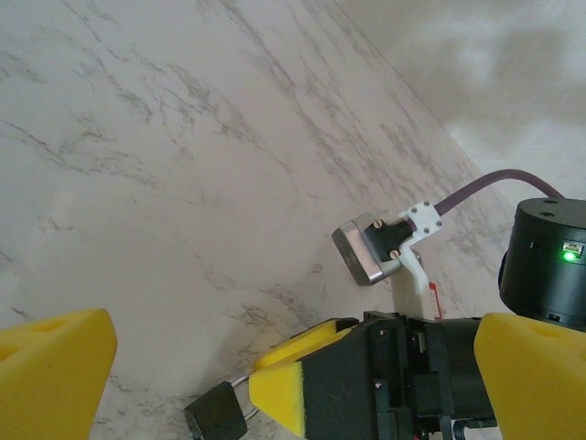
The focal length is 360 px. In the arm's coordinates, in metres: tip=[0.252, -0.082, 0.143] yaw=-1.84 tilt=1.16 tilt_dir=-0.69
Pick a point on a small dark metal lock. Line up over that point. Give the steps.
Small dark metal lock: at (214, 417)
Going straight down, the gripper lands at: (114, 361)
Gap right in the picture ≈ 0.056 m
Gap up in the picture ≈ -0.025 m
Picture right, in the arm's axes = (cos(yaw), sin(yaw)) = (cos(-1.84), sin(-1.84)) = (-0.266, -0.964)
Picture up, in the arm's axes = (-sin(yaw), cos(yaw)) = (0.964, -0.266)
Move = gap right × picture right + gap up × picture up = 0.056 × (-0.266, -0.964) + (-0.025) × (0.964, -0.266) = (-0.039, -0.047) m
Target = tip + move = (0.252, -0.082) + (-0.039, -0.047) = (0.213, -0.129) m
Length of the move = √((-0.039)² + (-0.047)²) = 0.061 m
Already lined up (within 0.02 m)? 0.061 ≥ 0.02, so no
